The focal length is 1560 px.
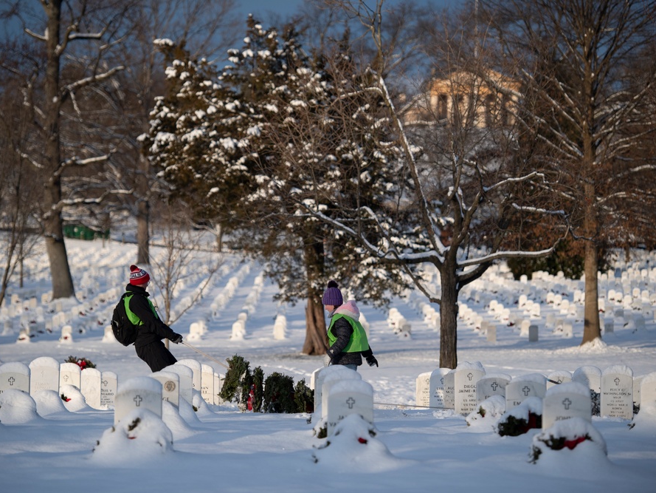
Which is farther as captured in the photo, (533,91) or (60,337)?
(60,337)

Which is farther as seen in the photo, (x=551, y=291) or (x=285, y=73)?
(x=551, y=291)

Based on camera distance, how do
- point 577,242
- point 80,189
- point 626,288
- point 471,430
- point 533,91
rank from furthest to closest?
point 80,189 > point 626,288 > point 577,242 > point 533,91 > point 471,430

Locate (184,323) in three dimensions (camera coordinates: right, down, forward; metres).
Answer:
(-4.75, 2.55, 51.84)

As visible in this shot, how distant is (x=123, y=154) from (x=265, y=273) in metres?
41.4

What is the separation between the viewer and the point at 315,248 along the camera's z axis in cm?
3884

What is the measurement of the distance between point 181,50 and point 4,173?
752cm

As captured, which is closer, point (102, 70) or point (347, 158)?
point (347, 158)

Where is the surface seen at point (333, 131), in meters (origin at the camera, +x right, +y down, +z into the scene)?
(0.12, -2.33, 31.67)

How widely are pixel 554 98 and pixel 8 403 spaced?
2680 centimetres

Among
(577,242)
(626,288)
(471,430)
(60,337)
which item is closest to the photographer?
(471,430)

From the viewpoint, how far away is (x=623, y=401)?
59.8 ft

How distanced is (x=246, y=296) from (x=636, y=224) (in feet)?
114

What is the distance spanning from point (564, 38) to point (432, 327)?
1524cm

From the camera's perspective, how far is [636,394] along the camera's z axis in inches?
787

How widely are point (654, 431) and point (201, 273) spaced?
63.5 meters

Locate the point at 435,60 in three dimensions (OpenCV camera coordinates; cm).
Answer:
(192, -330, 2786)

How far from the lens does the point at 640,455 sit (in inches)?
493

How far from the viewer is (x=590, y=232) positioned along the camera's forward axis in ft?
109

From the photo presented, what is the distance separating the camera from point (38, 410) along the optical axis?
54.8ft

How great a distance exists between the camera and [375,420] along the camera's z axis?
55.5 ft

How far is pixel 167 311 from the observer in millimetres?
35938

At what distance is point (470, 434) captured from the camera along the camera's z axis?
47.4 feet
